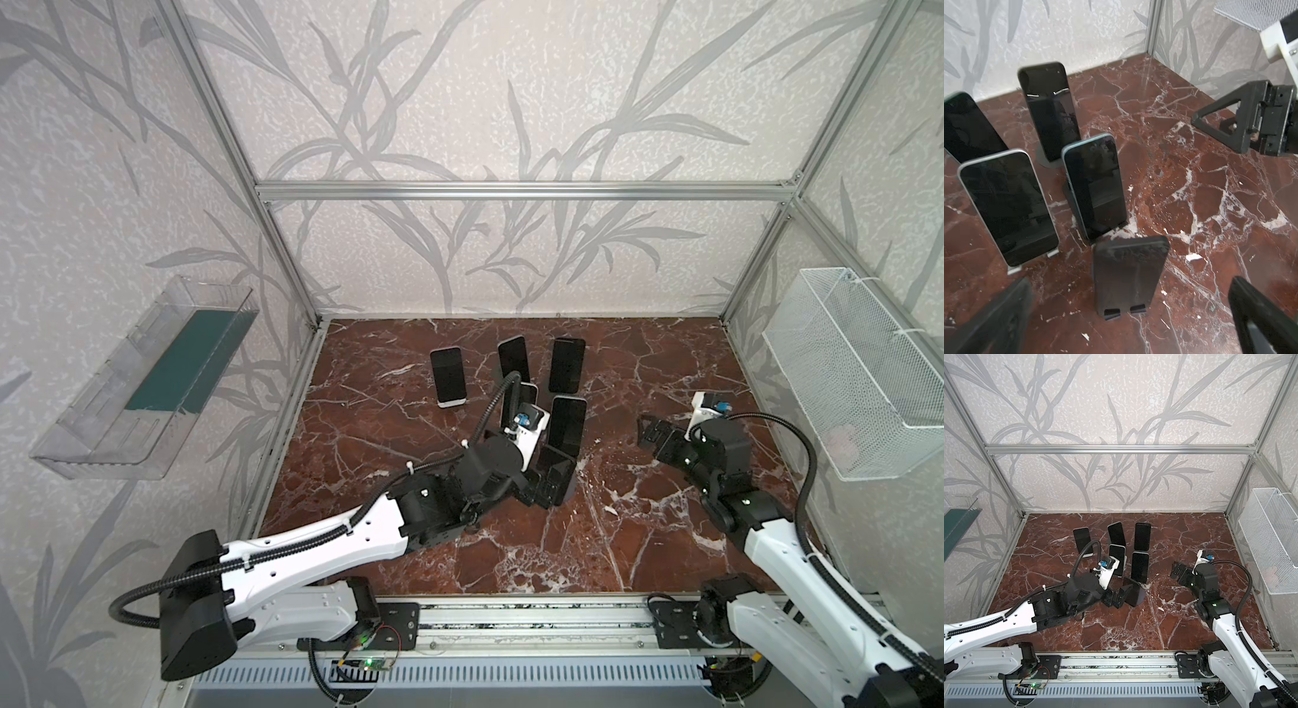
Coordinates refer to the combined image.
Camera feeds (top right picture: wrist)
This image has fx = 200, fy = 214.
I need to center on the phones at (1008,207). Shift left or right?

Left.

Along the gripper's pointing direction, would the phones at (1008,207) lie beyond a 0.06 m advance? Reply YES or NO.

YES

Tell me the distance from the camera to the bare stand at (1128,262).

Depth: 0.190 m.

